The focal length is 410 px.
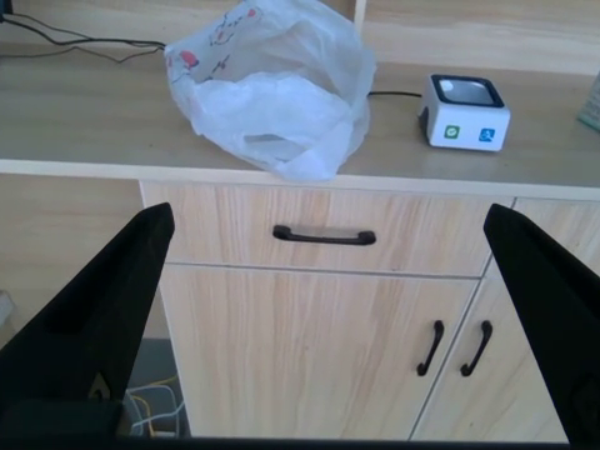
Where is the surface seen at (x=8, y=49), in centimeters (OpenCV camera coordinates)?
(-57.2, -34.6, 82.6)

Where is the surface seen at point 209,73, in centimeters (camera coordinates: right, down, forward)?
(-12.1, -20.5, 56.7)

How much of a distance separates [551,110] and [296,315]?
55.1cm

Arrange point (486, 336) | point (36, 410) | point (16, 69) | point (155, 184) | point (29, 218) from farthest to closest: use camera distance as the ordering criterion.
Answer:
1. point (29, 218)
2. point (16, 69)
3. point (486, 336)
4. point (155, 184)
5. point (36, 410)

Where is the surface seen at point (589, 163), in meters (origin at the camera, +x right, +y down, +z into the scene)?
(0.382, -0.081, 0.541)

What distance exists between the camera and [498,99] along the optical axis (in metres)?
0.54

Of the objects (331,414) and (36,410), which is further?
(331,414)

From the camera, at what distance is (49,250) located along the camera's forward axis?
1205 millimetres

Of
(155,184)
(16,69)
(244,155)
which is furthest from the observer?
(16,69)

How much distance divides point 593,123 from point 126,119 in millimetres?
699

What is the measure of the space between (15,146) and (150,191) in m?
0.17

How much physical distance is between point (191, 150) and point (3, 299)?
1158 mm

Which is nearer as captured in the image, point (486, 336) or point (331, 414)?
point (486, 336)

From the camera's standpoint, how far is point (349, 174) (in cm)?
47.9

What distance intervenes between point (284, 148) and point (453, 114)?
23.5cm

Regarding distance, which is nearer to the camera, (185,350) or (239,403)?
(185,350)

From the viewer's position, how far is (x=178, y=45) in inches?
20.20

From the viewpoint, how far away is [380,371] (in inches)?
27.61

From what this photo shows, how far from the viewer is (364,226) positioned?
20.57 inches

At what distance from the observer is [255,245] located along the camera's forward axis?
0.54 metres

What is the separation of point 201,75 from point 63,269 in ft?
3.21

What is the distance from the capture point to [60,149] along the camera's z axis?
1.643 feet

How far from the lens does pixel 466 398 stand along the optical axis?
74.2 cm
